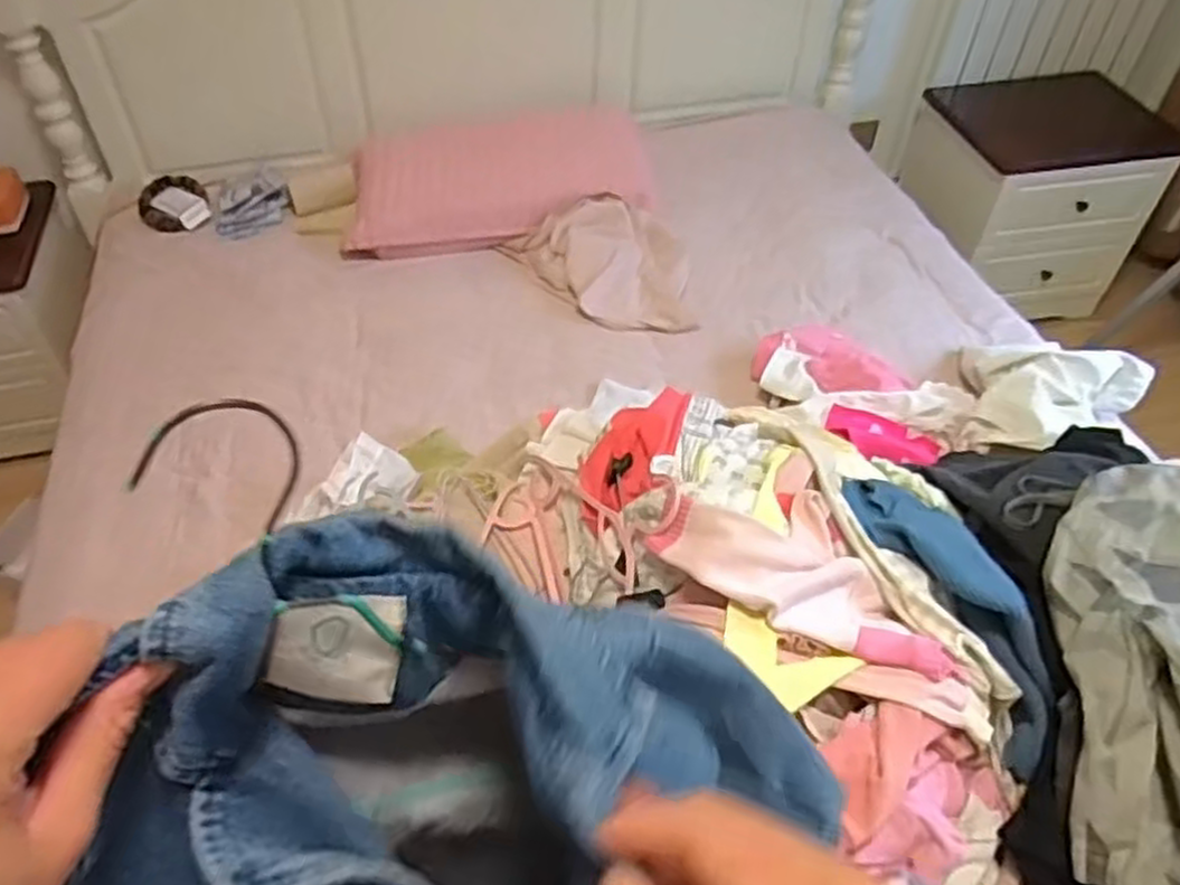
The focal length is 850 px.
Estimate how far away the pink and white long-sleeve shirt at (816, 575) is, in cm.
85.2
